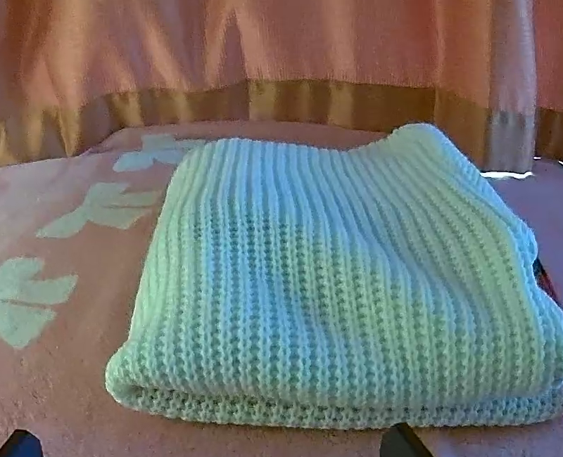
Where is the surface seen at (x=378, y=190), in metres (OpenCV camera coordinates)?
(0.056, -0.023, 0.247)

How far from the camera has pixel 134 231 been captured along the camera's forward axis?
0.348 m

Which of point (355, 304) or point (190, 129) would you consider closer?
point (355, 304)

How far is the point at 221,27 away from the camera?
0.471m

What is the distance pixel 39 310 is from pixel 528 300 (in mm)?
284

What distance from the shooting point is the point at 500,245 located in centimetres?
18.3

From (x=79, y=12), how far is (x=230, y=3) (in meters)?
0.168

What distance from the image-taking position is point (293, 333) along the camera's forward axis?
16.9 cm

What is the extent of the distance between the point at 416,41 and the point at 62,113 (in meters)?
0.441

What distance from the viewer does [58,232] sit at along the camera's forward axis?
35.1 centimetres

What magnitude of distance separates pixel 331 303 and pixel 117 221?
0.821 feet

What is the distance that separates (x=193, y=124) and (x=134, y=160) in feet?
0.326

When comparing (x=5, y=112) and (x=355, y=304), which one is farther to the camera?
(x=5, y=112)

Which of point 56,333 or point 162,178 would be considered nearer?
point 56,333

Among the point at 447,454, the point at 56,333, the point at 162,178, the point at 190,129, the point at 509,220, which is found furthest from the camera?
the point at 190,129

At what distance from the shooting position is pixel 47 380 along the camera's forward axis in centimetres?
20.2

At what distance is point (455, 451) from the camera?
0.173 meters

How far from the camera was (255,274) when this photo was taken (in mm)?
190

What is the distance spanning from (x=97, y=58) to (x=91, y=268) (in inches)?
11.34

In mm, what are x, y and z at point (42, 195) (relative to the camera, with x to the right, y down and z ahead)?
(-256, -45, 424)

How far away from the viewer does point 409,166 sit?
274mm

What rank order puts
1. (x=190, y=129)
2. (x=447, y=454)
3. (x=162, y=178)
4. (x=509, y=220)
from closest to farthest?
(x=447, y=454) < (x=509, y=220) < (x=162, y=178) < (x=190, y=129)

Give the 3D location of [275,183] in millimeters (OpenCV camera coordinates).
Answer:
(-3, -25, 245)
